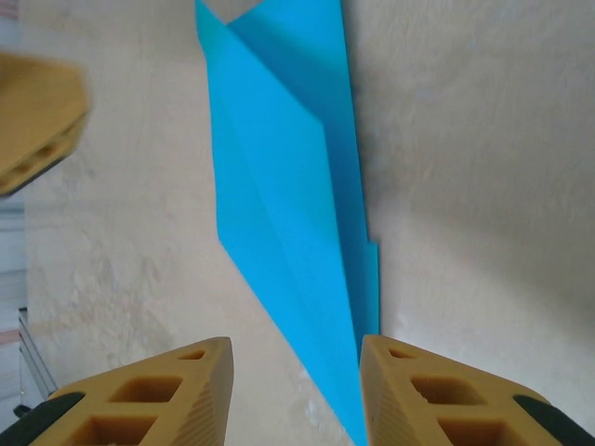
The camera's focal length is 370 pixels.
How far forward is the blue paper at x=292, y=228, measured from the fingertips along where the gripper points (centimetres)? Tell me briefly. -> Around 6.3 centimetres forward.
In the tool frame, what's the up-or-down component of the offset to the blue paper from the tool axis (centimetres)? Answer in a sentence. -> Nudge it 0.3 centimetres up.
How far is the blue paper displaced sideways from the gripper fingers (centimetres)? Tell me briefly. -> About 0.3 centimetres left.
